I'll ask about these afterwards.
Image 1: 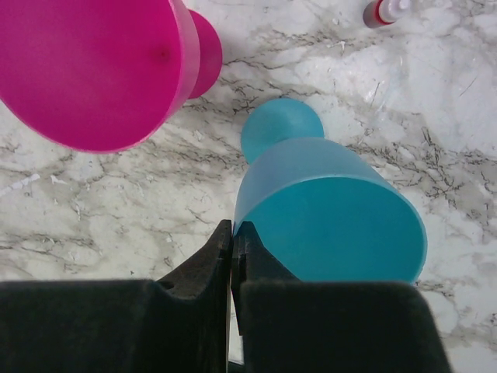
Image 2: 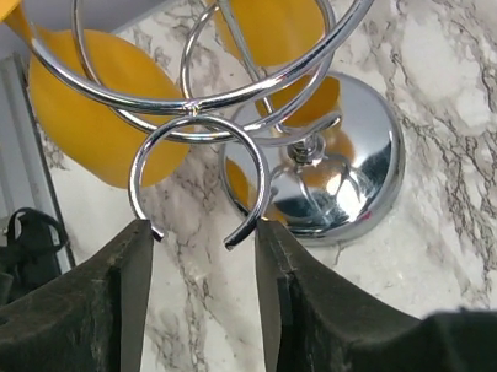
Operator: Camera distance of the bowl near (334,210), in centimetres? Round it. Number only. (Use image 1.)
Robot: 19
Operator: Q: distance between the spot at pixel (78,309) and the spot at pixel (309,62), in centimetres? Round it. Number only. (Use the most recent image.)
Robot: 11
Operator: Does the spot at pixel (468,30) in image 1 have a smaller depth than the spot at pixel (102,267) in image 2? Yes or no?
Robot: no
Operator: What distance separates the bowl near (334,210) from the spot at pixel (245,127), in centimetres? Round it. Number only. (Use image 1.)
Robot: 12
